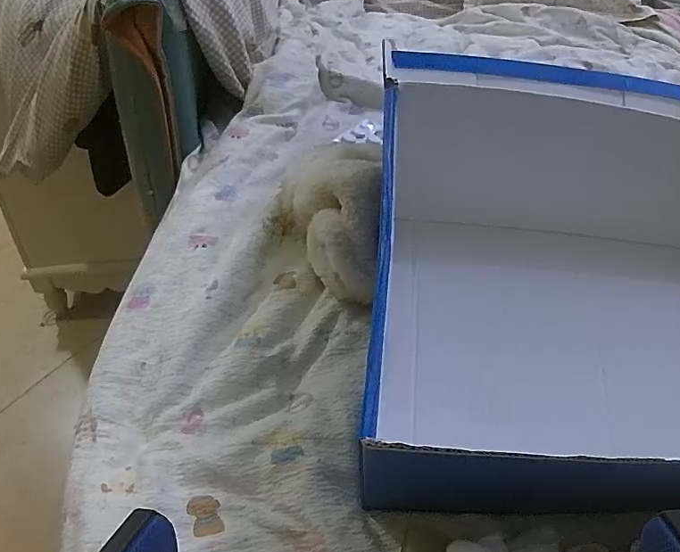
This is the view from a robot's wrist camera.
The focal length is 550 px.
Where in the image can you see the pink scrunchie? not in frame
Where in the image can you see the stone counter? not in frame
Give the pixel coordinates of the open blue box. x=594, y=476
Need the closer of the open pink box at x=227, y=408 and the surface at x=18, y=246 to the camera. no open pink box visible
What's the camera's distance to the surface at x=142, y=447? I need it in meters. 0.320 m
